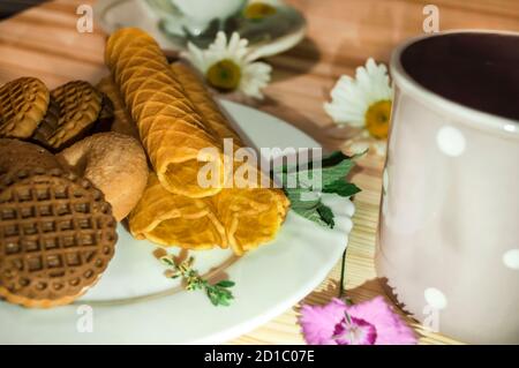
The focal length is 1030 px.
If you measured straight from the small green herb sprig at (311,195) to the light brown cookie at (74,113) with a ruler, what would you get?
Roughly 12.2 cm
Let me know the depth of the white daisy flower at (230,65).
Roughly 63.3 cm
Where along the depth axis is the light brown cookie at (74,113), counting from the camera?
Roughly 49.7 cm
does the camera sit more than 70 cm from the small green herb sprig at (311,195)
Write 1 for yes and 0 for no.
0
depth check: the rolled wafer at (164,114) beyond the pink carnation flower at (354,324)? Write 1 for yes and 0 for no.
1
